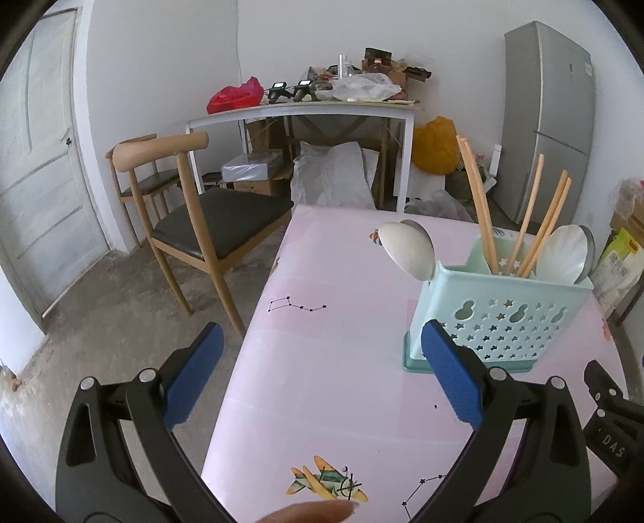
Estimate how far from the lens pixel (355, 45) is. (Unit: cm) Round it. Return JSON.
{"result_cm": 148}
Need depth of pixel (131, 126) from the camera. (Unit: cm) Round it. Return JSON.
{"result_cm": 108}
What's the z-distance of pixel (287, 355) from the camera, in cm? Round it. Return JSON.
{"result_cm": 26}
How far is pixel (131, 126) located from pixel (323, 458), in cm? Round it. Return JSON.
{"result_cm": 186}
What is the depth value of pixel (292, 394), in cm? Round it. Return JSON.
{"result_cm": 22}
Say which is more distant from the camera: pixel (331, 201) or pixel (323, 458). Return JSON.
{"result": "pixel (331, 201)"}
